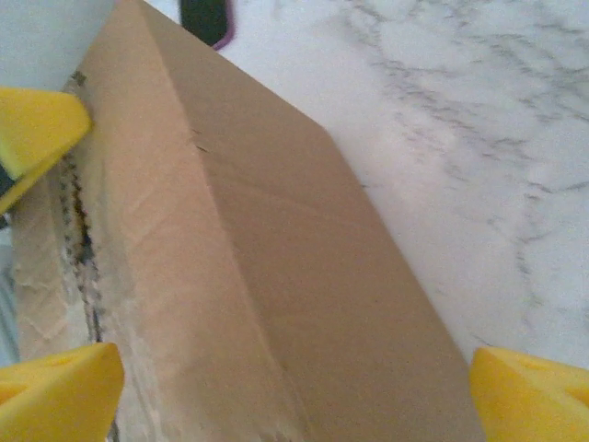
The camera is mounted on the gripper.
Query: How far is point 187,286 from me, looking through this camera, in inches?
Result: Approx. 4.2 in
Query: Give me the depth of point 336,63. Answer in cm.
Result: Approx. 29.2 cm
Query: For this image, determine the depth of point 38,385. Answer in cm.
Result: Approx. 7.0 cm
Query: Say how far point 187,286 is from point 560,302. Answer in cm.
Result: Approx. 19.1 cm
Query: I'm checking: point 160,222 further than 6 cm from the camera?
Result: Yes
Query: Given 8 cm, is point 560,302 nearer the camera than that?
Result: No
